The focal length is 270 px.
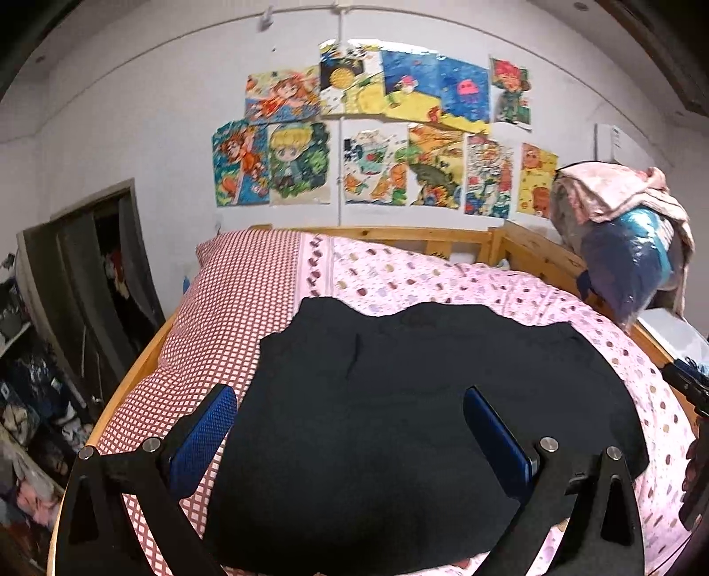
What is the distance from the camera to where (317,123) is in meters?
0.907

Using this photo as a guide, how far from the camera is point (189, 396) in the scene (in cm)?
27.3

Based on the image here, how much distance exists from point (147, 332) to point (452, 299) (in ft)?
6.407

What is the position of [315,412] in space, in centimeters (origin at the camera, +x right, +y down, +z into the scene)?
(-2.6, 7.8, 19.5)

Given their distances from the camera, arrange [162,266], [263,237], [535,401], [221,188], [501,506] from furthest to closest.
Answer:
[162,266] > [221,188] > [263,237] > [535,401] > [501,506]

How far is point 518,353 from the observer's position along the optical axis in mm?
261

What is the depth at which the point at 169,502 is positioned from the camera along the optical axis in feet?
0.140

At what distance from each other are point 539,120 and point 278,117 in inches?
48.59

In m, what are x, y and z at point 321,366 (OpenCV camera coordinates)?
(-0.025, 0.050, 0.232)

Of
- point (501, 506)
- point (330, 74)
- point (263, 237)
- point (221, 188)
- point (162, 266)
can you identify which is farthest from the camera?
point (162, 266)

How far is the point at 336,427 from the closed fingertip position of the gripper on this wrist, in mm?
76

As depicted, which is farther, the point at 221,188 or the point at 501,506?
the point at 221,188

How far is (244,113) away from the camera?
2.803 feet

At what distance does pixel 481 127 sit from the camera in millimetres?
917

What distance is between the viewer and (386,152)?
981mm

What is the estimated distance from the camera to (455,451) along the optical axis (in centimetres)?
16.9

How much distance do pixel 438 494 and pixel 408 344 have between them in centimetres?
14.4

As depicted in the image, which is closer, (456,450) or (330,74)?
(456,450)

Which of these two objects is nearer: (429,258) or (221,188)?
(429,258)

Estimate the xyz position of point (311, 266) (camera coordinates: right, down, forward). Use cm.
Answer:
(-7.6, -8.2, 53.6)

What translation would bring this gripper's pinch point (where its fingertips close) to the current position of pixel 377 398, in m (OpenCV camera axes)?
(0.022, 0.036, 0.077)

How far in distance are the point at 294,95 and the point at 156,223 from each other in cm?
86.7

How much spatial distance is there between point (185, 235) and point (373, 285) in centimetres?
101.9

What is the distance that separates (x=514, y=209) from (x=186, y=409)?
4.720 ft

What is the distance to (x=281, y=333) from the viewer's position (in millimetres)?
278

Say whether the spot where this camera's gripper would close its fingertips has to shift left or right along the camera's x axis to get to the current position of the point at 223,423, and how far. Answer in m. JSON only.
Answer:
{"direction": "left", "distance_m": 0.051}

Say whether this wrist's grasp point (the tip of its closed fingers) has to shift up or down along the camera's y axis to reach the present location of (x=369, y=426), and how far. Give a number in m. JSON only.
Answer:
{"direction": "down", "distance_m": 0.052}
